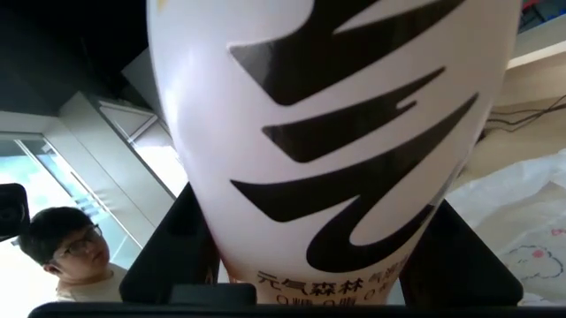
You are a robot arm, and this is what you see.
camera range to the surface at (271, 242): 7 cm
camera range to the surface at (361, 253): 7 cm
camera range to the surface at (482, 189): 48 cm
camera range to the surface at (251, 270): 8 cm
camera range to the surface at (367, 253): 7 cm
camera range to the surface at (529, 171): 46 cm
